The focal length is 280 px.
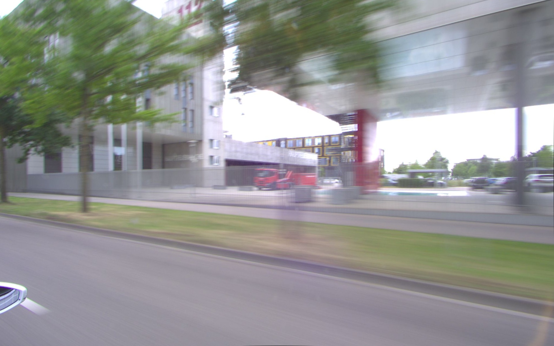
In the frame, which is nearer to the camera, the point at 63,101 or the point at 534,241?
the point at 534,241

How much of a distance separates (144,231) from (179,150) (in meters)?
40.9

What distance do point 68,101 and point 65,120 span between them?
7205 millimetres

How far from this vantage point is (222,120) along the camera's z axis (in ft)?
153

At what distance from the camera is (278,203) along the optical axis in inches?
651

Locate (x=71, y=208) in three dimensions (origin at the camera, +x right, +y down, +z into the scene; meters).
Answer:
(-10.45, 1.45, 14.36)

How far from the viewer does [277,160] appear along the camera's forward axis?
61.1 meters

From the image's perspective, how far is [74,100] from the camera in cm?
1163

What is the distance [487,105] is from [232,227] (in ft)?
77.9

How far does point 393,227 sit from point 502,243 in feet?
9.89

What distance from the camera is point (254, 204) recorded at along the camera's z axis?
1561 centimetres

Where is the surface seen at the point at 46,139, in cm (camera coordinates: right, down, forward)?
(-1390, -226, 1701)

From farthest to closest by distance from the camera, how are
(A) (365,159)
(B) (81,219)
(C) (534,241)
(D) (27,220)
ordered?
1. (A) (365,159)
2. (D) (27,220)
3. (B) (81,219)
4. (C) (534,241)

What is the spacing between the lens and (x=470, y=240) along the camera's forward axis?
7.35 metres

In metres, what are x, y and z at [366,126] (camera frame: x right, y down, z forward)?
(7.44, -4.21, 23.80)

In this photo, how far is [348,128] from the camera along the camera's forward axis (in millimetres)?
25077

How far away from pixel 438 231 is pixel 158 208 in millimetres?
12761

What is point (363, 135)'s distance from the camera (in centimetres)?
2388

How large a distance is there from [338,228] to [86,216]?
950 cm

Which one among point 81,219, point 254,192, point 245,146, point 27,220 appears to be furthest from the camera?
point 245,146

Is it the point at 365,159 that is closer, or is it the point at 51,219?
the point at 51,219

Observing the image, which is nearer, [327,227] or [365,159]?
[327,227]

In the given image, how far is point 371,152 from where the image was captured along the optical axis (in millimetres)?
25254
